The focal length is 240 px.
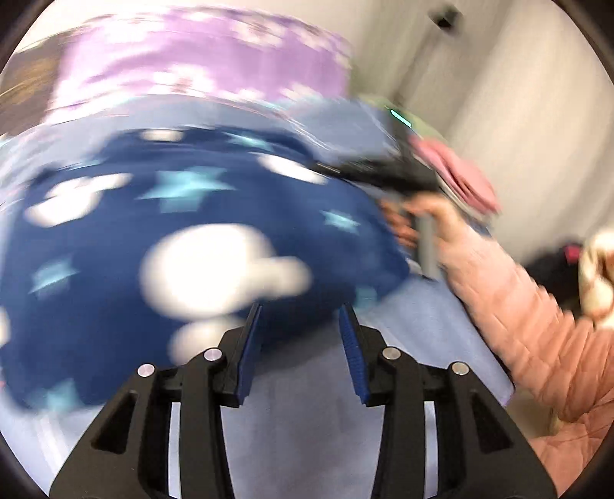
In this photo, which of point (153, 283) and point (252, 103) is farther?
point (252, 103)

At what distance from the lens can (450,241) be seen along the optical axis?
0.26 m

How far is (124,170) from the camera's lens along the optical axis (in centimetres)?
17.1

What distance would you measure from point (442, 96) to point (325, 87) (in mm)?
621

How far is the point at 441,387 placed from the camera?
0.06 metres

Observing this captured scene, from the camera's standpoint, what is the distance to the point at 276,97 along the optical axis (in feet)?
3.03

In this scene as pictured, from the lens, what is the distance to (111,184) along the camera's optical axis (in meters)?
0.15

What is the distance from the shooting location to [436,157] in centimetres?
43.6

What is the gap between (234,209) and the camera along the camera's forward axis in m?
0.17

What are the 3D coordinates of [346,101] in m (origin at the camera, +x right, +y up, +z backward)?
(0.172, 0.605, -0.822)

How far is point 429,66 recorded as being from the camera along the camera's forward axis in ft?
2.78

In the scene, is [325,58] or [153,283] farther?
[325,58]

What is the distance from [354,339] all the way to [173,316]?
0.340 ft

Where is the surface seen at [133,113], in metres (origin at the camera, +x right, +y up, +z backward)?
(-0.469, 0.371, -0.435)

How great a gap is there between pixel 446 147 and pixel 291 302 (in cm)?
51.6

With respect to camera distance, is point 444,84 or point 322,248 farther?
point 444,84

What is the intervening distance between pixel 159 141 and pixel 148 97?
53.6 cm
